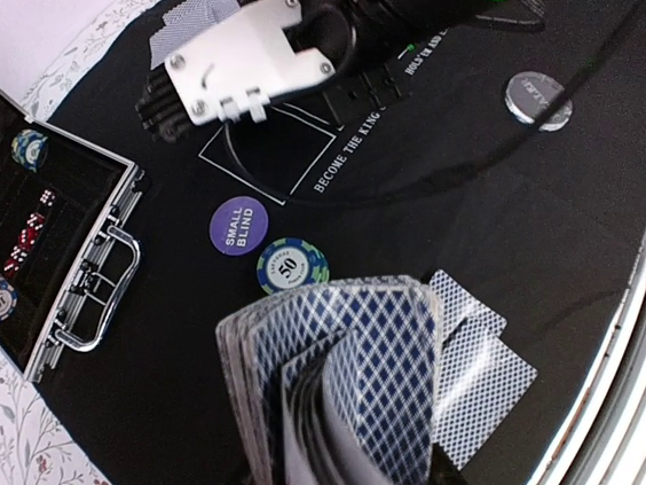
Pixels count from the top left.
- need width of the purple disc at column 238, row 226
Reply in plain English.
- The physical width of the purple disc at column 238, row 226 comes out to 4.6 centimeters.
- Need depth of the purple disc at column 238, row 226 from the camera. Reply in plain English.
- From where the picture was taken, the purple disc at column 238, row 226 is about 28.0 centimeters away.
